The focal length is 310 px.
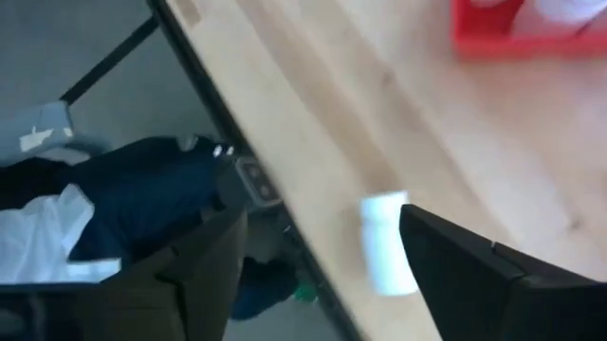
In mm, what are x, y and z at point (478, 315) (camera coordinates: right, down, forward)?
(39, 33, 68)

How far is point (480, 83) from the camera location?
0.24 m

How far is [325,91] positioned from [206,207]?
57.9 cm

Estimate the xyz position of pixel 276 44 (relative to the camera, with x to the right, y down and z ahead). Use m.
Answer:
(-0.023, -0.117, 0.291)

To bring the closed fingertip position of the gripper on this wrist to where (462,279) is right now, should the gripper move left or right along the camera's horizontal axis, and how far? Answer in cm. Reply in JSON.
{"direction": "right", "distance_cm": 2.8}

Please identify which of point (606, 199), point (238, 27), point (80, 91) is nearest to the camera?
point (606, 199)

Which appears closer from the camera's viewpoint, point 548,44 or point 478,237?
point 478,237

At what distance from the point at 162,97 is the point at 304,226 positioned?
1235mm

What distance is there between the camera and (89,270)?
657mm

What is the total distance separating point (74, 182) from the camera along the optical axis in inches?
29.60

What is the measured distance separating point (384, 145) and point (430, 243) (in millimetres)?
181

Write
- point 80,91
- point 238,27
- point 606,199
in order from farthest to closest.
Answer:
point 80,91, point 238,27, point 606,199

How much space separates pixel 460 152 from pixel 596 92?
100 millimetres

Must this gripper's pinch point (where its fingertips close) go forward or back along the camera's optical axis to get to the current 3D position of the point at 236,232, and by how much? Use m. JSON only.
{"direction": "back", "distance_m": 0.017}

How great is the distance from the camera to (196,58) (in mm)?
314

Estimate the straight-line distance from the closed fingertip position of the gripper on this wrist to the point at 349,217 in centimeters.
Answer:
15.9

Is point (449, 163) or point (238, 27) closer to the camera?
point (449, 163)

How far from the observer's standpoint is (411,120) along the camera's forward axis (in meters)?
0.26

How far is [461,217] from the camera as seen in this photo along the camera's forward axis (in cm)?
24.1

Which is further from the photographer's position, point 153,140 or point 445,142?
point 153,140

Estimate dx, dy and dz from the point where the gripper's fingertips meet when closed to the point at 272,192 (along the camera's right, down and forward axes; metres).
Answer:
(-0.035, 0.002, 0.154)

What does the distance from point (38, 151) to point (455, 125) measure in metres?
0.83

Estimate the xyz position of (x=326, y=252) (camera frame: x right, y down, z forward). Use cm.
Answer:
(2.2, 7.2, 26.7)

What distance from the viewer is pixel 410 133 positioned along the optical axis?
255 millimetres

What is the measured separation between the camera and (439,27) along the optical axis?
0.25 metres

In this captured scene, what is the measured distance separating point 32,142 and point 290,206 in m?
0.70

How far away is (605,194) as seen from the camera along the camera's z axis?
0.713ft
